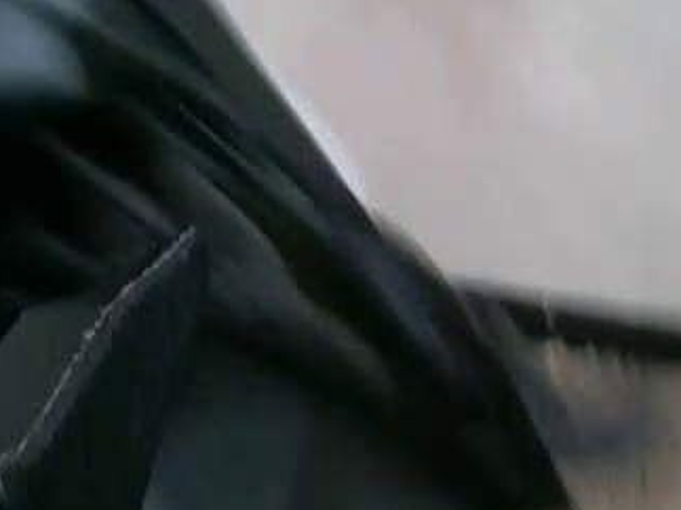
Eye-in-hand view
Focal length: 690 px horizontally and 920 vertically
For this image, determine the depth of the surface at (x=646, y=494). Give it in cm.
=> 61.5
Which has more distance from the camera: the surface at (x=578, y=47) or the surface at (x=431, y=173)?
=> surface at (x=431, y=173)
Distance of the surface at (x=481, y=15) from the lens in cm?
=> 53.7
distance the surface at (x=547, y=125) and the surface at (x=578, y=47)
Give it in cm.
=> 6.6
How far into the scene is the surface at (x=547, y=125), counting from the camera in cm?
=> 57.4
